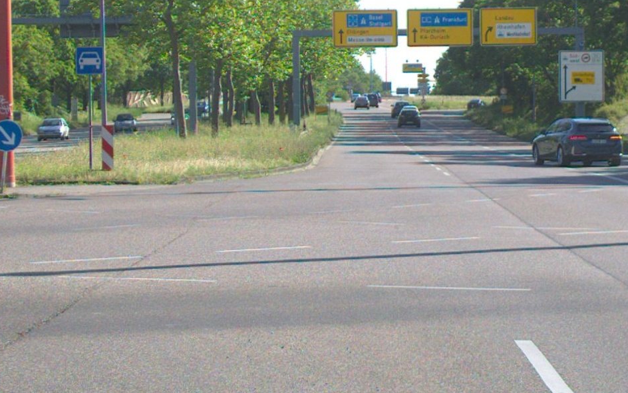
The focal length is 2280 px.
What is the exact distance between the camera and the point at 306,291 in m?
19.8

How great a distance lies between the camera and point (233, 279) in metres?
21.2

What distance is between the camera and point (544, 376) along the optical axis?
13.6 meters

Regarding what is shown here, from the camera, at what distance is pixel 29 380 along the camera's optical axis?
13343mm

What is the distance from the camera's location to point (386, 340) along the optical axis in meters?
15.7

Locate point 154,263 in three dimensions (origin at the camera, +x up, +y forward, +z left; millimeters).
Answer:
(-683, 23472, 1638)

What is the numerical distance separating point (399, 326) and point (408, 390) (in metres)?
3.80

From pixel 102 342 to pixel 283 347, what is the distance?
128cm

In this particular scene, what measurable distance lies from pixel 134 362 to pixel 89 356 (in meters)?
0.53

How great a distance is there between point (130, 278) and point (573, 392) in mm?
8905

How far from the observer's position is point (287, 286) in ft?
66.8

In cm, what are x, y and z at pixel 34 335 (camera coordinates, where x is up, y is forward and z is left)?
(-97, 1611, 197)

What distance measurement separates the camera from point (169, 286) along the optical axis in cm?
2041

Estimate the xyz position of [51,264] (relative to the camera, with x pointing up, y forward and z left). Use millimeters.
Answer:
(-684, 23234, 2671)

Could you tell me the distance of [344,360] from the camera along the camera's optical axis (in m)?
14.4

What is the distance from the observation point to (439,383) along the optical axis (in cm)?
1328
